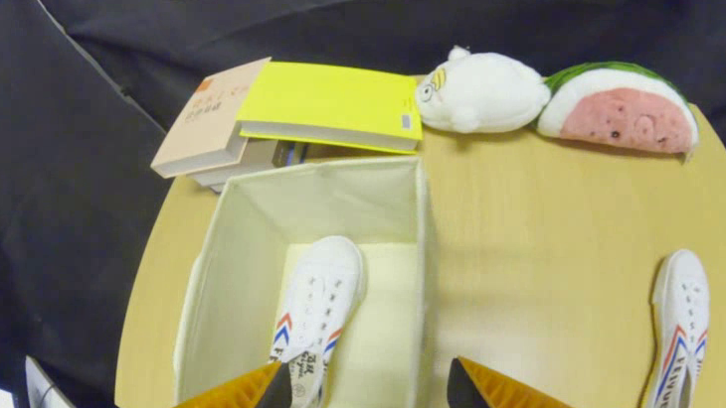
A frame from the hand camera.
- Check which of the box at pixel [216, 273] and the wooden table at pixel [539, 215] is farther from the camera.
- The wooden table
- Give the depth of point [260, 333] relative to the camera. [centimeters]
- Approximately 31.9 cm
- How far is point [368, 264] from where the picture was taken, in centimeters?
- Approximately 37.4 cm
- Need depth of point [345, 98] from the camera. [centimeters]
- Approximately 45.4 cm
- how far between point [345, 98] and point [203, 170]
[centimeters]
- Approximately 23.9 cm
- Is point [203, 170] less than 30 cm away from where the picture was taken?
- No
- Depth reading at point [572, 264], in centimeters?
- Approximately 31.6 cm
